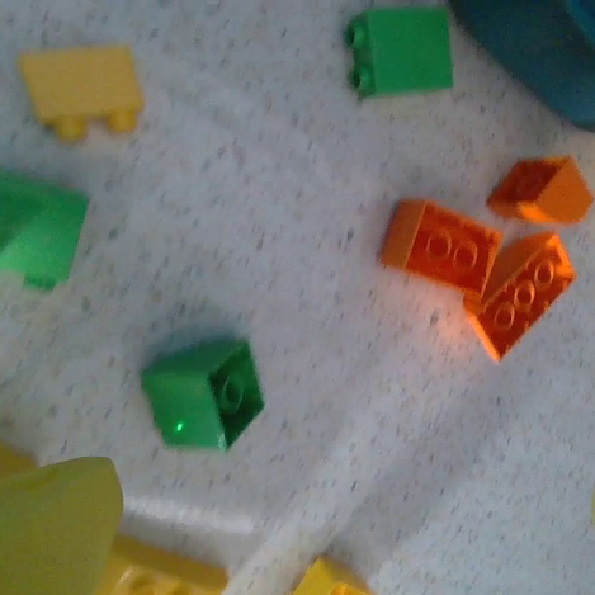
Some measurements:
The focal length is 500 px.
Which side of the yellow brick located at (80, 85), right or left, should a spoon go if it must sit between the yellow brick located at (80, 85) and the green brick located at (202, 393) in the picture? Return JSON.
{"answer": "right"}
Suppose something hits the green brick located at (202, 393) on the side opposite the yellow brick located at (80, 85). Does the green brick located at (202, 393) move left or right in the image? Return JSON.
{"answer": "left"}
